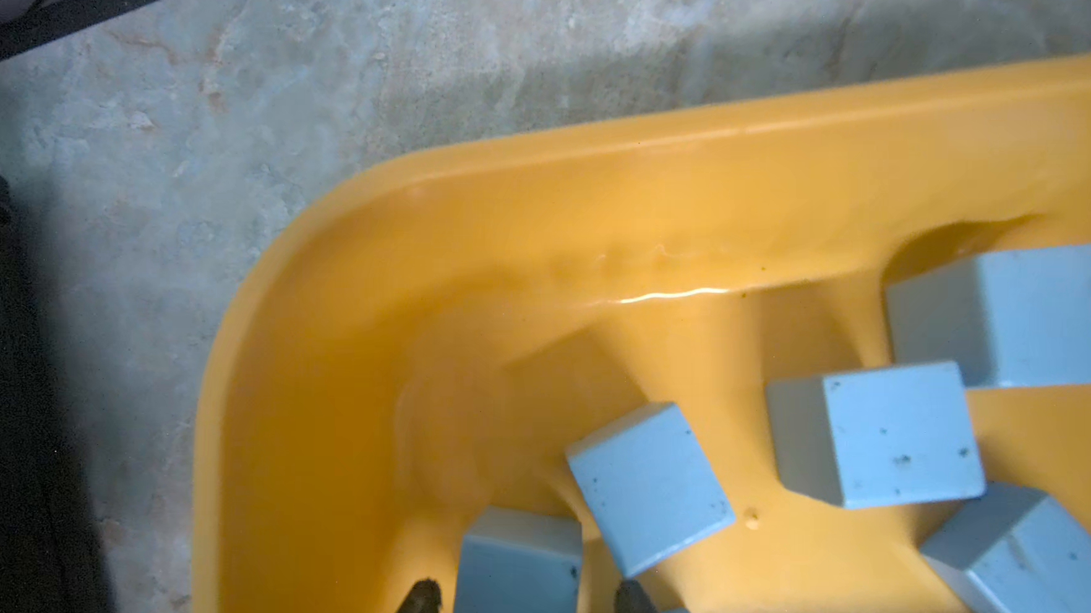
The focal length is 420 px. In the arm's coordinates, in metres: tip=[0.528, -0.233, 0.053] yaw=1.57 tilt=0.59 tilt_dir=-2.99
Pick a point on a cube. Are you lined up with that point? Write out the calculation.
Cube: pixel (516, 599)
Going straight down, the gripper lands at: (528, 583)
Gap right in the image ≈ -0.003 m
Gap up in the image ≈ -0.003 m
Image right, in the arm's axes = (cos(yaw), sin(yaw)) = (cos(1.57), sin(1.57)) = (0.001, 1.000)
Image up, in the arm's axes = (-sin(yaw), cos(yaw)) = (-1.000, 0.001)
Move = gap right × image right + gap up × image up = -0.003 × (0.001, 1.000) + (-0.003) × (-1.000, 0.001) = (0.003, -0.003) m
New position = tip + move = (0.528, -0.233) + (0.003, -0.003) = (0.531, -0.236) m
Distance to move = √(0.003² + (-0.003)²) = 0.004 m
Lined up (within 0.02 m)? 0.004 < 0.02, so yes
